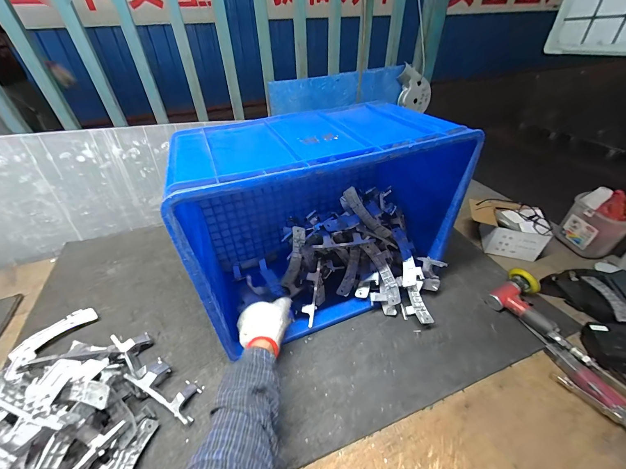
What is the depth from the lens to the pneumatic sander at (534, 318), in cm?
60.9
